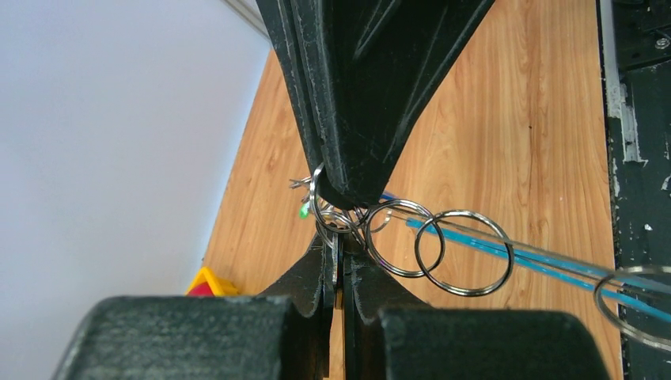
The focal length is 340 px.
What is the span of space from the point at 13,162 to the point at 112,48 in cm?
27.1

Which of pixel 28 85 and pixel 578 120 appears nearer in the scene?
pixel 578 120

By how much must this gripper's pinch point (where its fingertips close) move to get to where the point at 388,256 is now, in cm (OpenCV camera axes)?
(6.2, 6.5, 30.1)

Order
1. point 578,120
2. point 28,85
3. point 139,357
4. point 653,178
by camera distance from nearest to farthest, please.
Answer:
1. point 139,357
2. point 653,178
3. point 578,120
4. point 28,85

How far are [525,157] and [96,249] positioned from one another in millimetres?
711

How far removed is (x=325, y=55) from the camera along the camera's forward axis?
0.08 metres

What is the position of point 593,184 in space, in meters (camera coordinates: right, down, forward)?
(0.247, -0.009, 0.332)

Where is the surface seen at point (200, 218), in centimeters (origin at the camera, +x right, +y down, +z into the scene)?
(-31.9, 5.7, 77.0)

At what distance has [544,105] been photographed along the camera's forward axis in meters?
0.39

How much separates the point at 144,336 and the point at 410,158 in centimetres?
47.4

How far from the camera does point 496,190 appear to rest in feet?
1.28

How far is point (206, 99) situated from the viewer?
0.80 metres

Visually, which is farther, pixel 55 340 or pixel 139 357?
pixel 55 340

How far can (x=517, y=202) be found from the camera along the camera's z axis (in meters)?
0.37

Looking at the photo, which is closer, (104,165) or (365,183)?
(365,183)

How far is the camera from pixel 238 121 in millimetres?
858

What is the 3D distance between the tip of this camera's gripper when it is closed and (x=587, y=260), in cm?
28.4

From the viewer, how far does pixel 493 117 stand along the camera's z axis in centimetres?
42.8

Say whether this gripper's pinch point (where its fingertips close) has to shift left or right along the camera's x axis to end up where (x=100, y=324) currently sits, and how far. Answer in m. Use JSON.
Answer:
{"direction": "left", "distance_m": 0.022}

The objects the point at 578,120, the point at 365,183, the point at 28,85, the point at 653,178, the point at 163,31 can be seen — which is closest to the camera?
the point at 365,183

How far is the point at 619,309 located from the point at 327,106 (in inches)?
13.20

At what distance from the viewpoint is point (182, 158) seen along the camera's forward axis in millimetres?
747

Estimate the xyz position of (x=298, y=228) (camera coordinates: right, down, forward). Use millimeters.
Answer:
(-73, 59, 581)

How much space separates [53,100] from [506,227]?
2.422 feet

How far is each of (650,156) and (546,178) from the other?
0.09 meters

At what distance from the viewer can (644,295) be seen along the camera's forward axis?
27.9 centimetres

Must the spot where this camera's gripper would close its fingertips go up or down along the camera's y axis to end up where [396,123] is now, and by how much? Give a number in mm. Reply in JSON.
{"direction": "up", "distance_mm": 36}
